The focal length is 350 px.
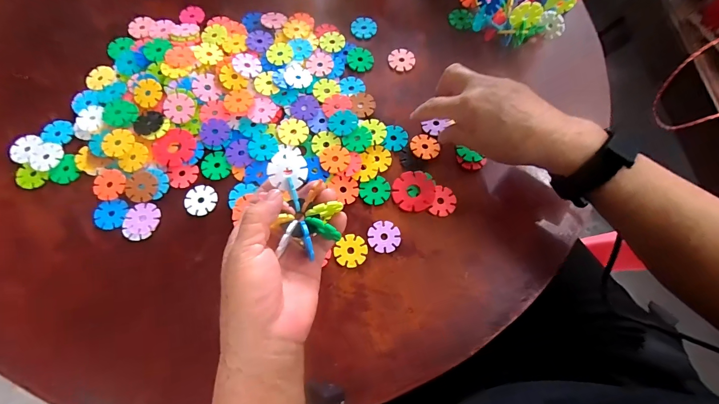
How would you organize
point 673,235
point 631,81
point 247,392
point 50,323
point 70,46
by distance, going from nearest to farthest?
point 247,392
point 673,235
point 50,323
point 70,46
point 631,81

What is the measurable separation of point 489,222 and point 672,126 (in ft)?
2.013

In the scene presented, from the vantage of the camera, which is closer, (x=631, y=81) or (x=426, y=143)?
(x=426, y=143)

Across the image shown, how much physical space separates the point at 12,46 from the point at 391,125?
0.444 metres

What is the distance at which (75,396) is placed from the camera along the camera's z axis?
0.289 meters

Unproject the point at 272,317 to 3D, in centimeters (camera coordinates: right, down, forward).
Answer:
(-5.6, 7.4, 22.1)

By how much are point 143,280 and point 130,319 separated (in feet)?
0.116

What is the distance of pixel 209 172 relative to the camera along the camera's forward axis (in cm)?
36.2

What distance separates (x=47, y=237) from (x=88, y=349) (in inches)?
4.59

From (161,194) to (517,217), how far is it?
14.37 inches

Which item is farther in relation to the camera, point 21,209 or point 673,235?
point 21,209

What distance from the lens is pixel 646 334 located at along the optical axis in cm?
34.4

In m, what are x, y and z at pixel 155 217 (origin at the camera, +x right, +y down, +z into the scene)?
(-0.202, 0.016, 0.343)

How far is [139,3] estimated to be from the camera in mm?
429

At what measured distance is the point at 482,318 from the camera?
318 mm

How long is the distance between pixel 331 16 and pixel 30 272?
1.350ft

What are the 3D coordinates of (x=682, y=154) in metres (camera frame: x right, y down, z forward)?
(0.634, -0.093, 0.679)

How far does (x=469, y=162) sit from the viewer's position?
0.368 m

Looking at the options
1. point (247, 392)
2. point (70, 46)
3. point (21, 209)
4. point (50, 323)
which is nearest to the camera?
point (247, 392)

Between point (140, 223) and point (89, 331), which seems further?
point (140, 223)

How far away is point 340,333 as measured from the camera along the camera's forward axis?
0.304 meters

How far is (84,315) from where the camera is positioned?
30.2 centimetres

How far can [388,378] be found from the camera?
297 mm
